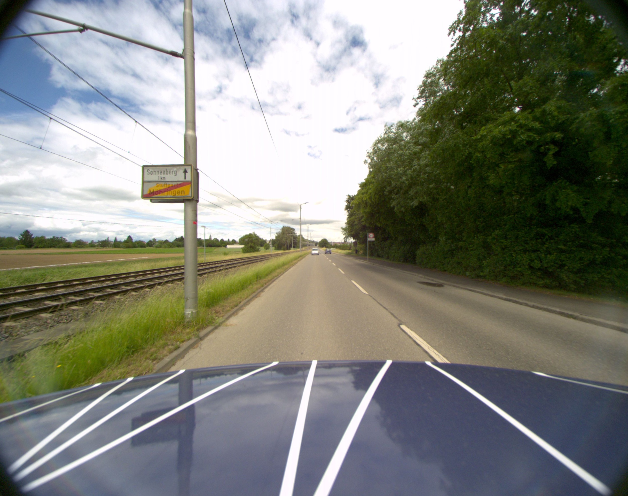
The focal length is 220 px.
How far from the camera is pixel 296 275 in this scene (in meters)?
13.2

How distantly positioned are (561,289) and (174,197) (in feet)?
44.0

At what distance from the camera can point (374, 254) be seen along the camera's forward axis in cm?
3578

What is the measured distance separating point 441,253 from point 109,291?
16.7 meters

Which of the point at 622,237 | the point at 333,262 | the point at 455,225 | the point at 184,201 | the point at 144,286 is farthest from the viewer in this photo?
the point at 333,262

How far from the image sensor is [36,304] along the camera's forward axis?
666 centimetres

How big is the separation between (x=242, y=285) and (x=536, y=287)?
10908 millimetres

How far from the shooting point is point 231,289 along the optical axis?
6.99 metres

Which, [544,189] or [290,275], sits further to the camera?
[290,275]

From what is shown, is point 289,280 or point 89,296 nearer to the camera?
point 89,296

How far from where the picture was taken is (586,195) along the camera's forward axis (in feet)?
20.8

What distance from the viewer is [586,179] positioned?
22.7 feet

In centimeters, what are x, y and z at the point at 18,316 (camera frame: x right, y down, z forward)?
(-802, 179, 595)

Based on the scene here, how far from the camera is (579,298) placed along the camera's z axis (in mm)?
7773

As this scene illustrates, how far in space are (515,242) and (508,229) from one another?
804mm

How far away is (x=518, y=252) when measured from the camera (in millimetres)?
8337

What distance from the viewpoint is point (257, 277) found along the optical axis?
9.87 m

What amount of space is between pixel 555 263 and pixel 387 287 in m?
5.48

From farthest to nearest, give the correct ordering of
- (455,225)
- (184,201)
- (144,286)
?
(455,225)
(144,286)
(184,201)

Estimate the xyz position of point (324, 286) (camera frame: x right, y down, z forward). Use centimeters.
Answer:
(38, 156, 952)

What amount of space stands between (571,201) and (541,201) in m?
0.99

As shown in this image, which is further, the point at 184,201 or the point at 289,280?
the point at 289,280

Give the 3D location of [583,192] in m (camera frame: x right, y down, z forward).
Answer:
(7.73, -1.66, 6.35)
